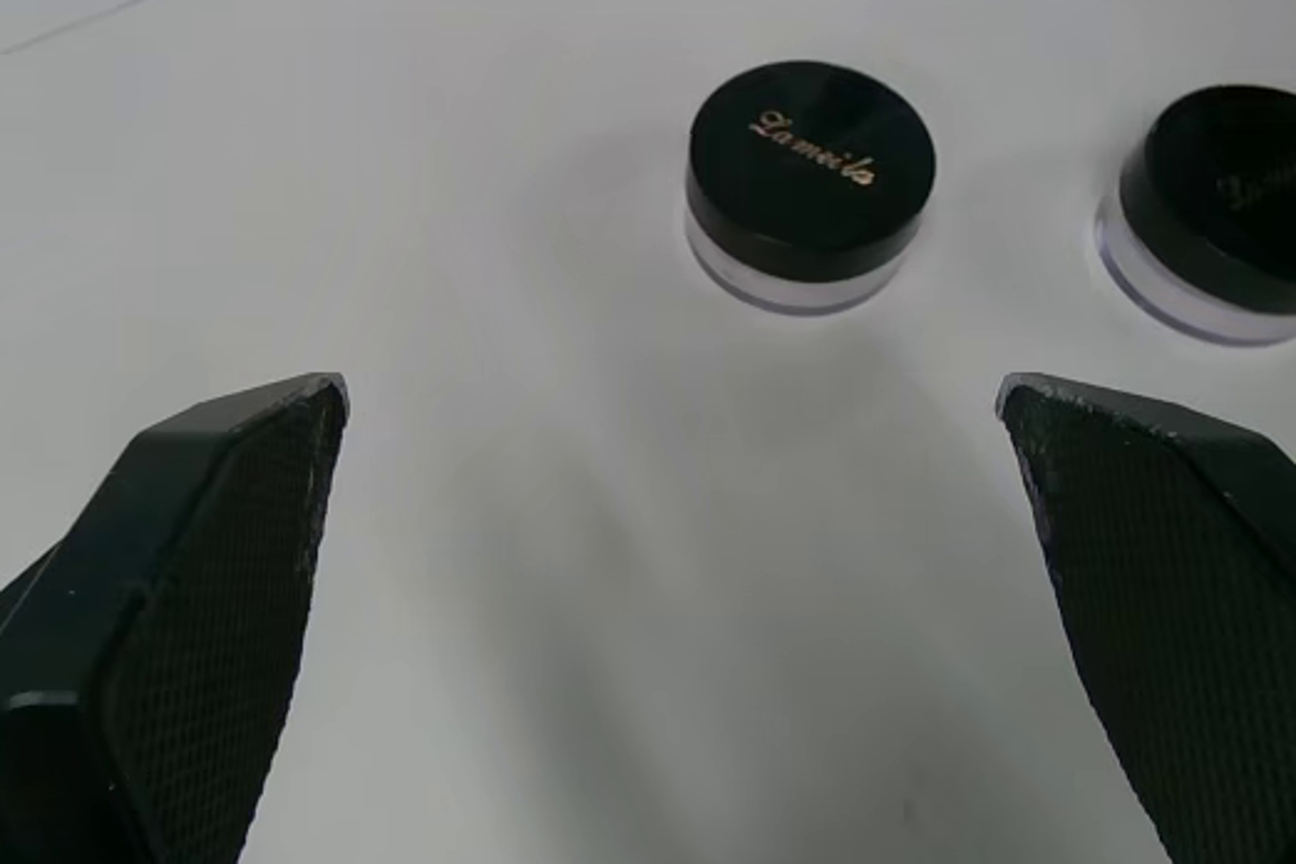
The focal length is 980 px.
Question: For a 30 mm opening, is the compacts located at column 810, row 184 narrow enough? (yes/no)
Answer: No.

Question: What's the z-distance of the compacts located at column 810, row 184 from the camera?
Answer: 202 mm.

